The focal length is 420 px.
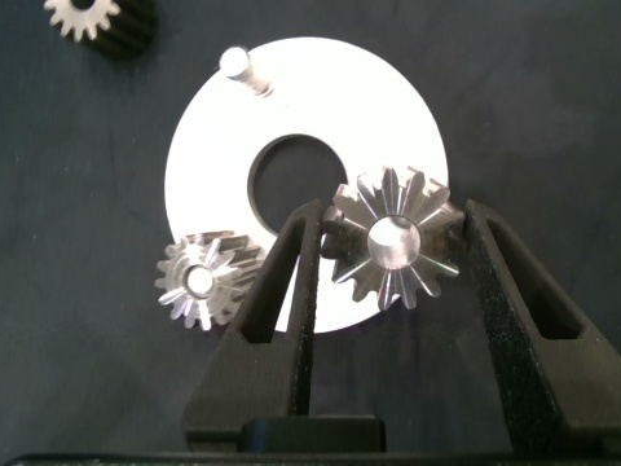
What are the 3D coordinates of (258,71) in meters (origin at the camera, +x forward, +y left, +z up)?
(0.186, 0.022, 0.070)

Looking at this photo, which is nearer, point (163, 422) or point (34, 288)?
point (163, 422)

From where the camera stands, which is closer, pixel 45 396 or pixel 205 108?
pixel 205 108

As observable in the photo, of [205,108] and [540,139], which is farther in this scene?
[205,108]

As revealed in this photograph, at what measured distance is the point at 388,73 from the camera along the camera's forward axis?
0.180 m

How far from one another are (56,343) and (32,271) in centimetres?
4.4

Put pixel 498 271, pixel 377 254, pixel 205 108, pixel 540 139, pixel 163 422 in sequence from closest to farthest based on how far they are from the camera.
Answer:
pixel 498 271 < pixel 377 254 < pixel 540 139 < pixel 205 108 < pixel 163 422

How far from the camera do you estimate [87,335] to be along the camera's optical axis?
0.250 m

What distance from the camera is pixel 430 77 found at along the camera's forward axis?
0.186m

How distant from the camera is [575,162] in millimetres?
169

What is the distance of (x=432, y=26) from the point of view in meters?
0.185

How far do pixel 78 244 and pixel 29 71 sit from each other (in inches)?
3.98

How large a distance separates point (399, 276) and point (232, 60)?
11.6cm

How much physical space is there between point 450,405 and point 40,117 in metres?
0.268

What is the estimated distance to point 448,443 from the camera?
19.1 centimetres

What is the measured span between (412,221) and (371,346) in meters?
0.104

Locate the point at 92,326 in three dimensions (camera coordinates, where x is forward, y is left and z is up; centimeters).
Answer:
(24.9, 12.1, -5.3)

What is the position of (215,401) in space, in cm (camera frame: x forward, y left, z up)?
(6.9, 1.5, -2.7)

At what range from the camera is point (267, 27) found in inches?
8.22

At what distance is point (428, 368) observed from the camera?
19.2 centimetres

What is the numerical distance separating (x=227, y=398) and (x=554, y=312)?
0.215ft

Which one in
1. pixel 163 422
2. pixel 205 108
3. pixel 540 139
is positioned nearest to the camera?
pixel 540 139

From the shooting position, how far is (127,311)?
0.791ft
